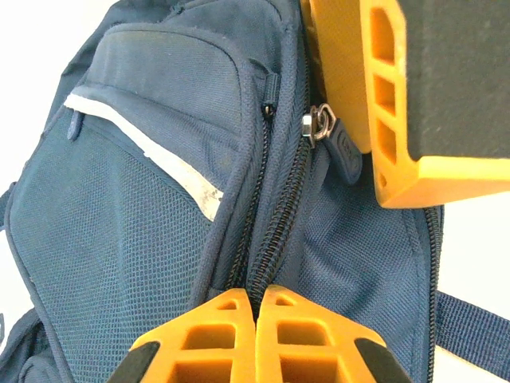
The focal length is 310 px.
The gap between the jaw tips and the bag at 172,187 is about 5 cm.
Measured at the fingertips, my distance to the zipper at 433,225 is 7 cm.
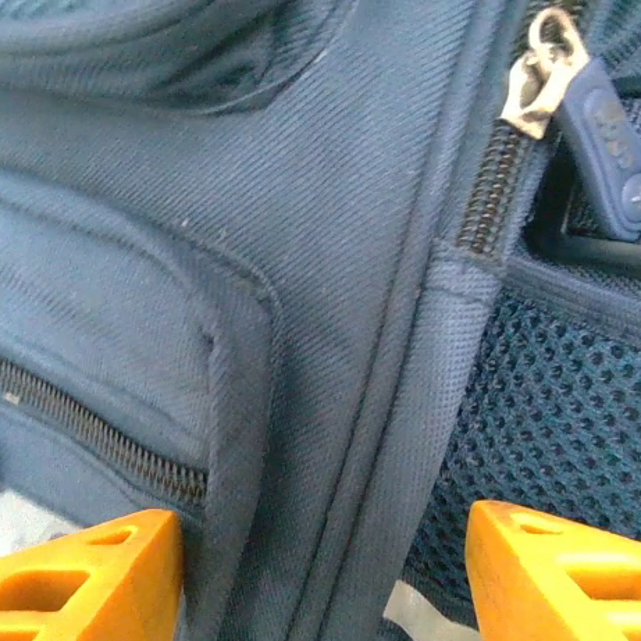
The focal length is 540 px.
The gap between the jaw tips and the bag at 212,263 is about 5 cm.
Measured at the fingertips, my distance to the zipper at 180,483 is 3 cm.
